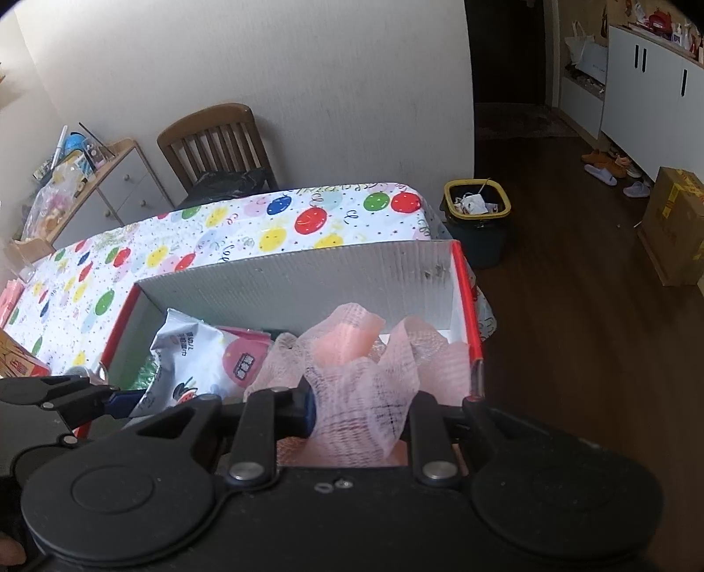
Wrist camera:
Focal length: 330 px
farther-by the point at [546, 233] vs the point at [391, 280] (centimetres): 102.6
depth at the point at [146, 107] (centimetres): 90.6
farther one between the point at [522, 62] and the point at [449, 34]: point at [522, 62]
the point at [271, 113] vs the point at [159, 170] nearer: point at [271, 113]
